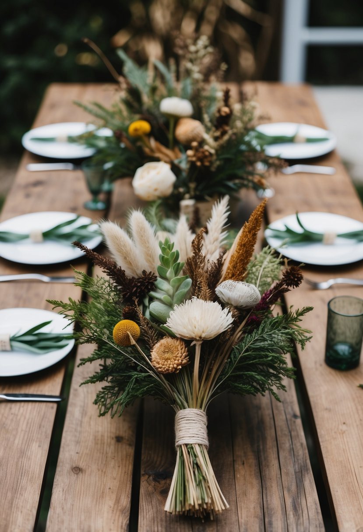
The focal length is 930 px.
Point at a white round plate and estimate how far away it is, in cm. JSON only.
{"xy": [61, 146], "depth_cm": 236.7}
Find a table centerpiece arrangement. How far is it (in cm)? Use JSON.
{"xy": [185, 329], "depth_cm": 133.0}
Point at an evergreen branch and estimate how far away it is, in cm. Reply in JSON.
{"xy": [263, 356], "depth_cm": 139.9}
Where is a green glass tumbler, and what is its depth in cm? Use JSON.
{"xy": [94, 184], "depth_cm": 202.3}
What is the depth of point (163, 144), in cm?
202.7
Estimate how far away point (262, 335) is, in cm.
138.6
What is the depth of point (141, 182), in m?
1.852
